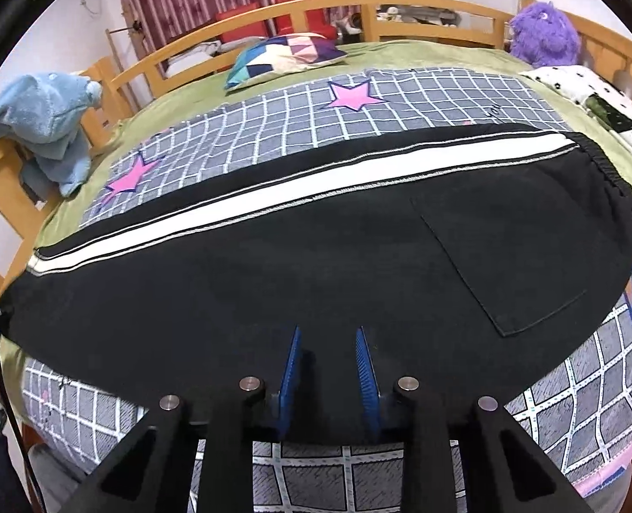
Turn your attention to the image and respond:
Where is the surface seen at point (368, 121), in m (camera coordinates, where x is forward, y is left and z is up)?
(0.353, -0.075, 0.201)

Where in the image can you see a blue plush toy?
(47, 115)

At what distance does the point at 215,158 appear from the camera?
37.4 cm

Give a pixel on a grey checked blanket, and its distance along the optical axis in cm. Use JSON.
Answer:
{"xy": [408, 98], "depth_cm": 40.1}

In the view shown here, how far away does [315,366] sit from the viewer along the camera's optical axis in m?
0.149

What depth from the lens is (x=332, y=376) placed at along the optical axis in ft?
0.468

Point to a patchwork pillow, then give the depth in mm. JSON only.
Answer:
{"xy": [283, 55], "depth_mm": 613}

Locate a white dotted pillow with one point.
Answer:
(577,82)

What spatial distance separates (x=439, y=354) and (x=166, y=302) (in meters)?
0.217

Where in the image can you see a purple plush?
(541, 29)

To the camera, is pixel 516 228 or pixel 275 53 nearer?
pixel 516 228

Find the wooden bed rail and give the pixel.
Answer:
(322, 2)

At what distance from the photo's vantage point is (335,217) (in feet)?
0.742

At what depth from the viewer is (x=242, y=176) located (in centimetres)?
28.3

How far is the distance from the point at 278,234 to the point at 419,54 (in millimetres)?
883

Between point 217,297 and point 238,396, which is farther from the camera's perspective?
point 217,297

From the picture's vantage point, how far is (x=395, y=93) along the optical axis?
414 mm

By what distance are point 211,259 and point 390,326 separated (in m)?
0.163

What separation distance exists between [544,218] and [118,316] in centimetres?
41.7

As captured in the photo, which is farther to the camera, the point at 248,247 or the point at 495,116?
the point at 495,116

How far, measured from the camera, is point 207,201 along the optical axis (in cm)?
27.7

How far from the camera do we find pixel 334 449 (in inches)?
5.02

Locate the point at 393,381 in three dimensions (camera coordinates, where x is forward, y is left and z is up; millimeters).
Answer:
(78, -25, -41)
